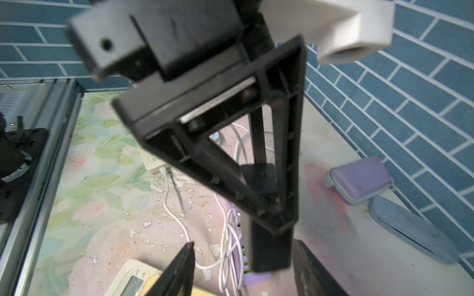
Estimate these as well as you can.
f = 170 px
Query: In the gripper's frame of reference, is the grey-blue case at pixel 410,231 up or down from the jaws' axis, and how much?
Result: 7.7 inches down
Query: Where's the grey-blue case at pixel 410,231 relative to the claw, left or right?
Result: Right
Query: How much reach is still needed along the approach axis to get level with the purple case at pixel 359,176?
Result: 10.1 inches
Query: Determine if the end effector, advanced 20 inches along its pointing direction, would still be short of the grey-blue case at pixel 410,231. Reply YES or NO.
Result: NO
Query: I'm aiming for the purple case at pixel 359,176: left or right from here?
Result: Right
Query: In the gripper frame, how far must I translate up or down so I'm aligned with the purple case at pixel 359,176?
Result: 4.9 inches down
